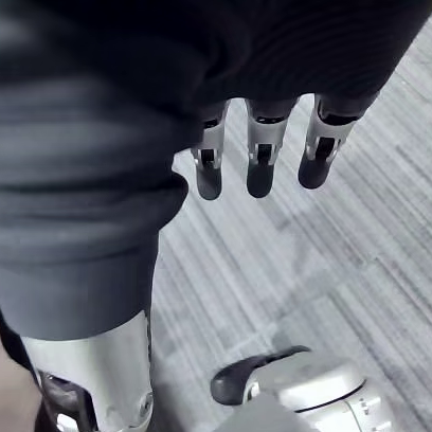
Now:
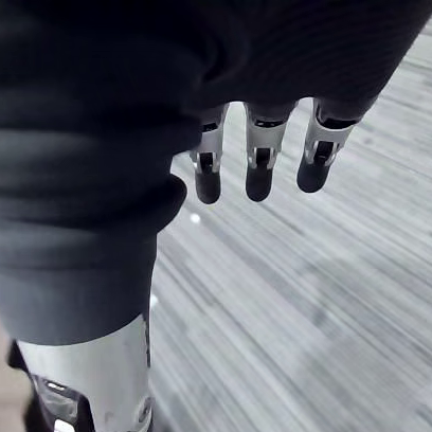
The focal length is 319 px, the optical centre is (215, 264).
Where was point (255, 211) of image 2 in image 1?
hidden
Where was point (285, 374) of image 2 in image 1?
[232, 251]
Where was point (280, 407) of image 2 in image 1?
[222, 276]
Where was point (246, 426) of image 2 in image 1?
[190, 287]
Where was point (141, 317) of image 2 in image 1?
on the gripper
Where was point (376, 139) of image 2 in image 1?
hidden
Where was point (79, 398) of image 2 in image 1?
on the gripper
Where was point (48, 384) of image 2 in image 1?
on the gripper
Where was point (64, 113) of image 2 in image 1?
on the gripper
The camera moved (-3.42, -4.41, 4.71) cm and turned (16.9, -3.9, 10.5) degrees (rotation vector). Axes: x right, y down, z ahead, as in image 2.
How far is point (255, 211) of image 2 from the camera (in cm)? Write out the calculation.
Same point in image 1: hidden, so can't triangulate
Depth ≈ 75.9 cm
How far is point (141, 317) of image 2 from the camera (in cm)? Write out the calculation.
Same point in image 1: it moves with the camera, so can't triangulate
Depth ≈ 7.1 cm
